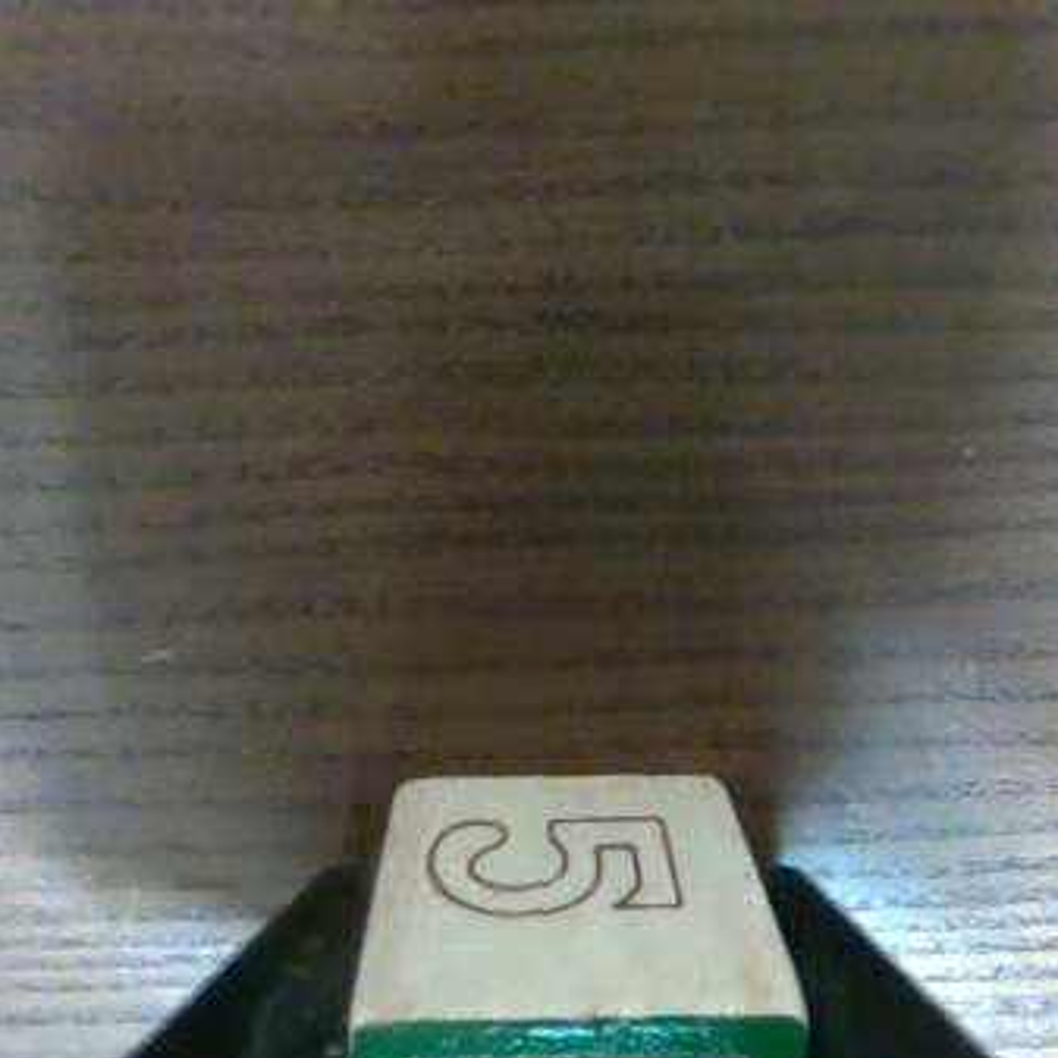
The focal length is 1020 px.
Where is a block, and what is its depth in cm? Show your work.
Position in the image: (576, 974)
Edge pixels: (362, 952), (786, 952)
Span in the image = 786 − 362 = 424 px
Physical span ≈ 3.0 cm
Distance = focal length × physical span / span in the image = 1020 × 3.0 / 424 = 7.2 cm
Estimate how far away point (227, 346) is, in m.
0.08
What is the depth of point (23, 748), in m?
0.09
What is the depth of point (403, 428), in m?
0.08
